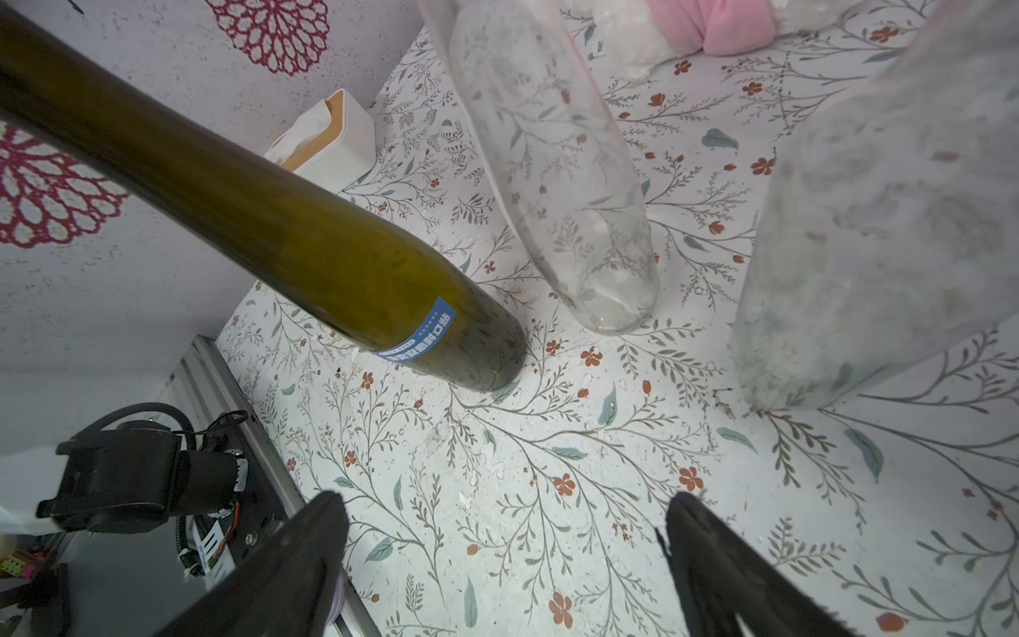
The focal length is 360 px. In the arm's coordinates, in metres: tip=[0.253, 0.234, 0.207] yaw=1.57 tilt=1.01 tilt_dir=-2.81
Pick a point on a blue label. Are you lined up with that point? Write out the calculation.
Blue label: pixel (440, 317)
Where the gripper would land if lowered straight down: (632, 509)
Offset right in the image ≈ -0.078 m
Offset up in the image ≈ 0.097 m
Image right, in the arm's axes = (cos(yaw), sin(yaw)) = (cos(1.57), sin(1.57)) = (0.001, 1.000)
Image up, in the arm's axes = (-sin(yaw), cos(yaw)) = (-1.000, 0.001)
Move = offset right · image right + offset up · image up = -0.078 · (0.001, 1.000) + 0.097 · (-1.000, 0.001) = (-0.097, -0.078) m
New position = tip + move = (0.253, 0.234) + (-0.097, -0.078) = (0.156, 0.156) m
Distance to move = √((-0.097)² + (-0.078)²) = 0.124 m
Lined up (within 0.02 m)? 0.124 ≥ 0.02, so no
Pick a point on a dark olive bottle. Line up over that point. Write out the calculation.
Dark olive bottle: pixel (345, 264)
Where the gripper would land if lowered straight down: (632, 509)
Offset right in the image ≈ -0.090 m
Offset up in the image ≈ 0.100 m
Image right, in the arm's axes = (cos(yaw), sin(yaw)) = (cos(1.57), sin(1.57)) = (0.001, 1.000)
Image up, in the arm's axes = (-sin(yaw), cos(yaw)) = (-1.000, 0.001)
Move = offset right · image right + offset up · image up = -0.090 · (0.001, 1.000) + 0.100 · (-1.000, 0.001) = (-0.100, -0.090) m
New position = tip + move = (0.253, 0.234) + (-0.100, -0.090) = (0.153, 0.144) m
Distance to move = √((-0.100)² + (-0.090)²) = 0.135 m
Already lined up (within 0.02 m)? 0.135 ≥ 0.02, so no
